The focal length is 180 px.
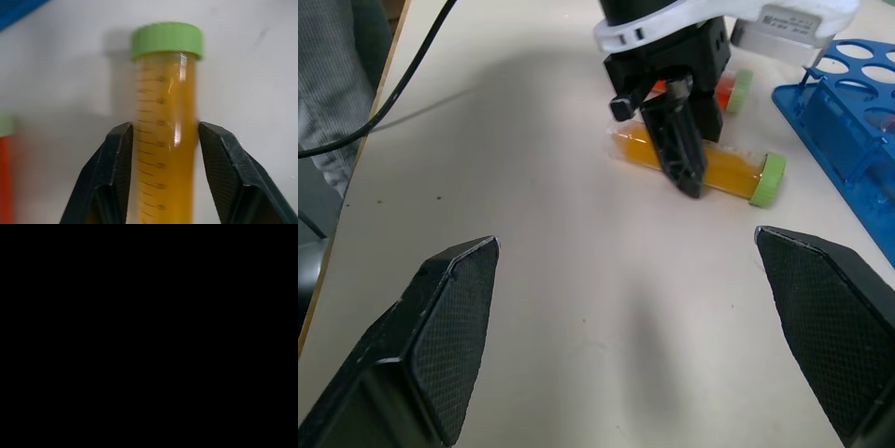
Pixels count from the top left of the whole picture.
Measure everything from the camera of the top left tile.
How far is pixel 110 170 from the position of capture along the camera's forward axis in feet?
0.210

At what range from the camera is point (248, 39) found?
0.340 feet

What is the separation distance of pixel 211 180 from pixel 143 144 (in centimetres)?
3.7

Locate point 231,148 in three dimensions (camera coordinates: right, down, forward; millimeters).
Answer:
(31, 14, 70)

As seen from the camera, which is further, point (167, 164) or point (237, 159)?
point (167, 164)

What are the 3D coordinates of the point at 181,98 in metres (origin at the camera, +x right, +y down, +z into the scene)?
(0.016, -0.007, 0.088)

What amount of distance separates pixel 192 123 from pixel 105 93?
0.052 m

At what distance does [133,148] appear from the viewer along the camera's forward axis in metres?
0.105

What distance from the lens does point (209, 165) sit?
87mm

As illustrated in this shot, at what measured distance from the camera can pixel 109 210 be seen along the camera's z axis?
6.3 centimetres

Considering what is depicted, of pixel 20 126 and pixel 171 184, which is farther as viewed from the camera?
pixel 20 126

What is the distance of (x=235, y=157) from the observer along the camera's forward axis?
67 mm

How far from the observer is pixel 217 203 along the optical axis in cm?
7.7

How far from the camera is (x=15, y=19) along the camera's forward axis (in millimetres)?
112

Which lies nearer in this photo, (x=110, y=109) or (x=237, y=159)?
(x=237, y=159)

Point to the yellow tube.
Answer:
(164, 126)

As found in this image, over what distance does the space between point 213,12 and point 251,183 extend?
90mm

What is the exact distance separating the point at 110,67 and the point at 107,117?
0.096ft
